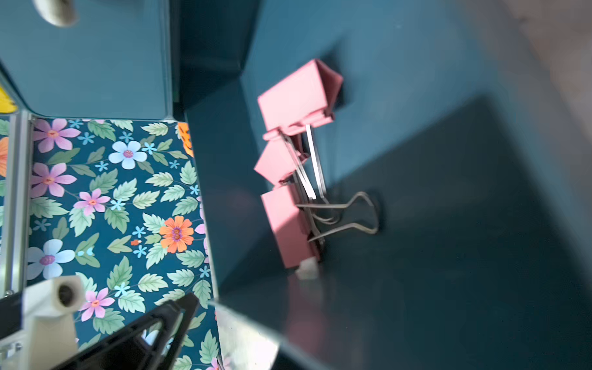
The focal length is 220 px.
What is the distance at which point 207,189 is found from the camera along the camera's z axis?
0.167m

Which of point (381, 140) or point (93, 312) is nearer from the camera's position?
point (381, 140)

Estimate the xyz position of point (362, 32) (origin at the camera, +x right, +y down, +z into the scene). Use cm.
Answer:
(2.7, -5.8, 8.6)

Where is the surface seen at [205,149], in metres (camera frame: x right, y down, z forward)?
(-0.070, -0.026, 0.176)

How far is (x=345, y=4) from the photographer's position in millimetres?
91

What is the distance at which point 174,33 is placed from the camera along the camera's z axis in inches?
4.75

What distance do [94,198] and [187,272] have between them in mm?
323

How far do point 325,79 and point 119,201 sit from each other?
31.33 inches

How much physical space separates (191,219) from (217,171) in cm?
66.0

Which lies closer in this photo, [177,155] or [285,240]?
[285,240]

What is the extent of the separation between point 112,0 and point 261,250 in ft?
0.488

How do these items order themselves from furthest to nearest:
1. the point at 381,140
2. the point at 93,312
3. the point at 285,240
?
the point at 93,312 > the point at 285,240 > the point at 381,140

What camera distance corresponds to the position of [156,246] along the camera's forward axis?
700 mm

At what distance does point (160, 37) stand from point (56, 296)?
0.228 meters

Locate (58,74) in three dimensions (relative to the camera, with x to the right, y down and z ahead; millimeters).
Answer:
(-128, -56, 125)

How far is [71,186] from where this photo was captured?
0.639 meters

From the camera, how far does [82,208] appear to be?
64.1cm

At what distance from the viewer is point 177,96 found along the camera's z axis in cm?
16.8

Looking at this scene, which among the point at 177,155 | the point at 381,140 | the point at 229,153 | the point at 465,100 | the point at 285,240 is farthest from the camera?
the point at 177,155

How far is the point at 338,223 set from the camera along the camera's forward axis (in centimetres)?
12.6

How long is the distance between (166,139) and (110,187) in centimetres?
20.8

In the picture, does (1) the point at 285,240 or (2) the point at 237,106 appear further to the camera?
(2) the point at 237,106

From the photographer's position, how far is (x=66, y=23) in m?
0.089
